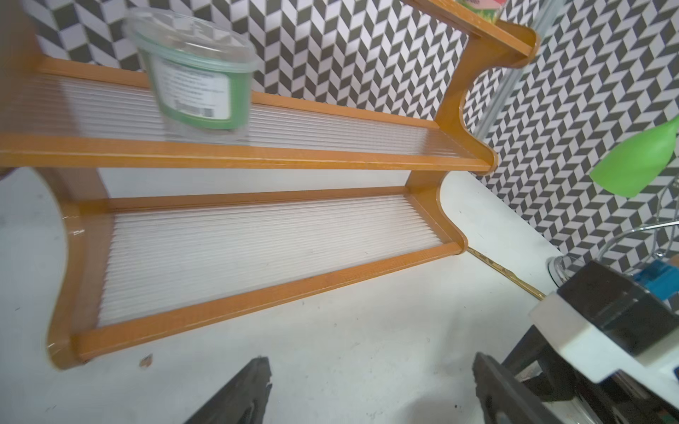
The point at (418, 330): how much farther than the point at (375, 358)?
43 mm
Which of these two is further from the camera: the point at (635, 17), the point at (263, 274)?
the point at (635, 17)
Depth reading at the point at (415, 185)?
509 mm
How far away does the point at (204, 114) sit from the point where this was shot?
177 mm
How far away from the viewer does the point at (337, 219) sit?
417 mm
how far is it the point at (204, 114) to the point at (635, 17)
810 mm
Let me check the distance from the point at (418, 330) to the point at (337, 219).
207 mm
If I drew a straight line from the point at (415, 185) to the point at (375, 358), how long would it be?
341 mm
